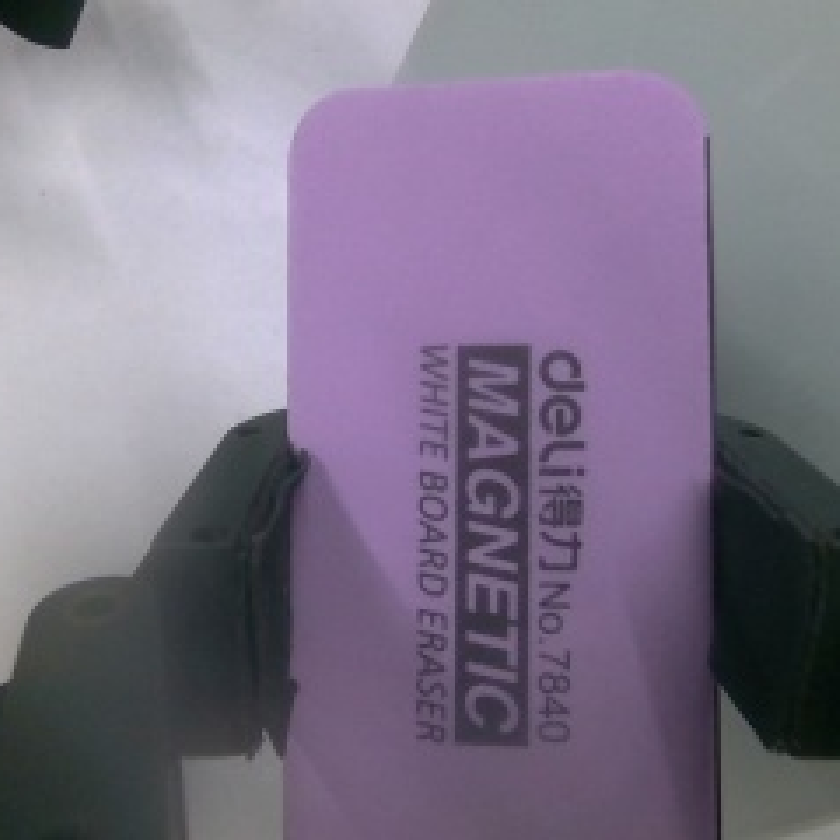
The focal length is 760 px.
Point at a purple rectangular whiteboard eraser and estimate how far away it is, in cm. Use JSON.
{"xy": [502, 719], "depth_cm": 8.7}
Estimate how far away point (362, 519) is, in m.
0.091
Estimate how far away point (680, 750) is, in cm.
8.4
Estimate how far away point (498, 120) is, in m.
0.089
